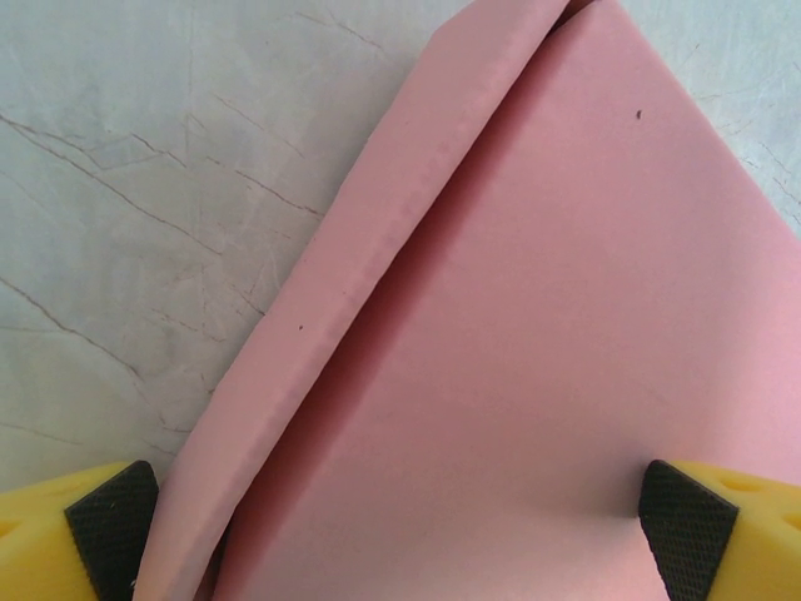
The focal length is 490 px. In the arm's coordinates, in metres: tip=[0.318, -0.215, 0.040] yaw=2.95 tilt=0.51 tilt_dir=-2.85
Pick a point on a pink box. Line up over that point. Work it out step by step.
Pink box: at (538, 352)
Where the gripper would land: (397, 488)
Error right in the image ≈ 0.018 m
Error up in the image ≈ 0.029 m
Image right, in the arm's axes = (cos(yaw), sin(yaw)) = (cos(2.95), sin(2.95)) = (-0.982, 0.190)
Image up, in the arm's axes = (-sin(yaw), cos(yaw)) = (-0.190, -0.982)
Move = error right × image right + error up × image up = 0.018 × (-0.982, 0.190) + 0.029 × (-0.190, -0.982) = (-0.023, -0.025) m
Target = tip + move = (0.318, -0.215) + (-0.023, -0.025) = (0.295, -0.240) m
Distance to move = √((-0.023)² + (-0.025)²) = 0.034 m
Lined up to begin with (within 0.02 m)? 0.034 ≥ 0.02, so no
